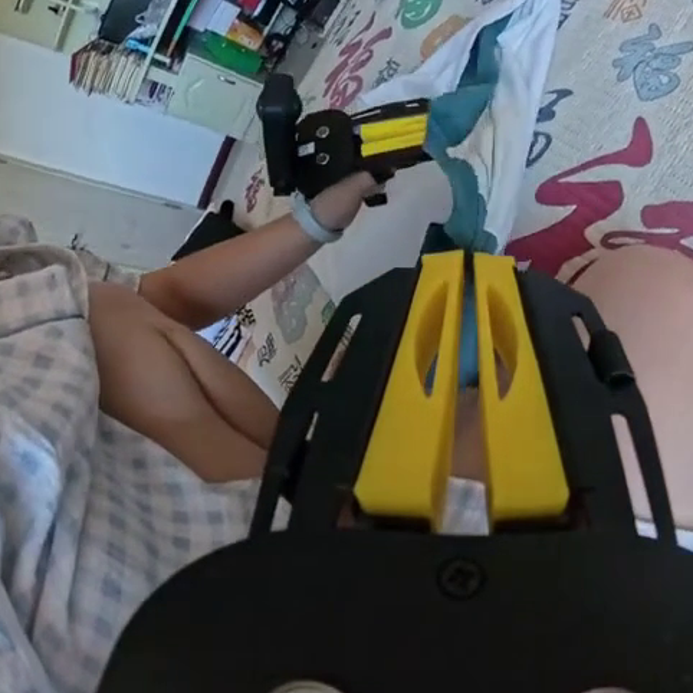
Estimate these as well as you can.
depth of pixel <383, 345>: 8.9 cm
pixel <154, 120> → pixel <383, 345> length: 352.1 cm
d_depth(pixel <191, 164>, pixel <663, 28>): 297.2 cm
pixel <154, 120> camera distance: 275.6 cm
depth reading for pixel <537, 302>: 8.8 cm
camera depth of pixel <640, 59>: 26.3 cm
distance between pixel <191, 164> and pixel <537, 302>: 373.2 cm
